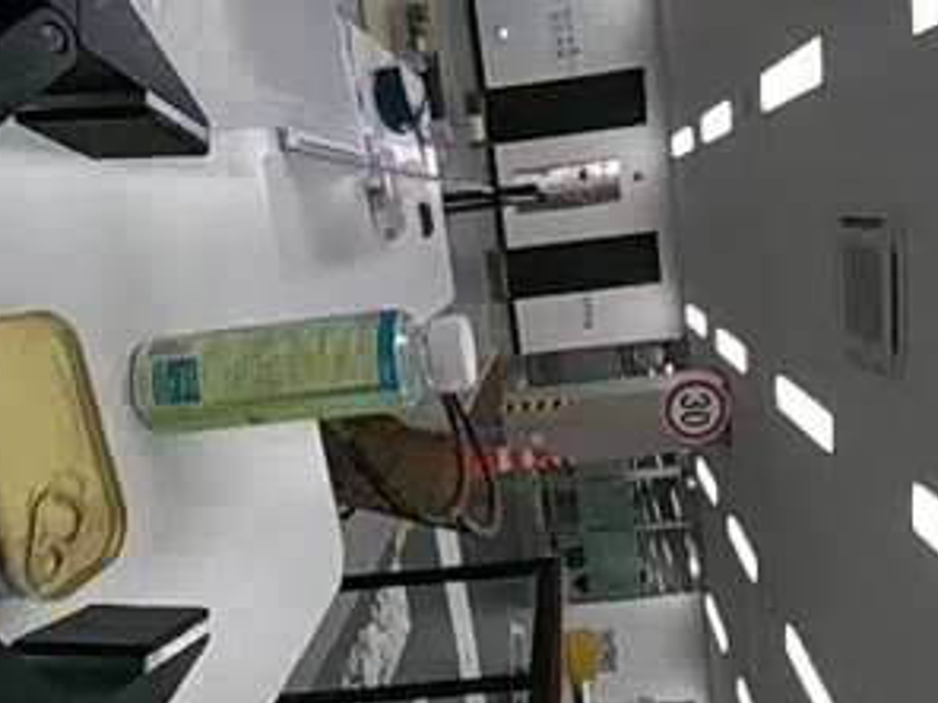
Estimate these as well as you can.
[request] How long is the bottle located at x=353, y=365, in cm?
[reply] Around 19.8 centimeters
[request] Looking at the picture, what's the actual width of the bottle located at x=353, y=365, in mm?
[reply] Around 51 millimeters
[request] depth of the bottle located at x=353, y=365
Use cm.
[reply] Around 36.6 centimeters
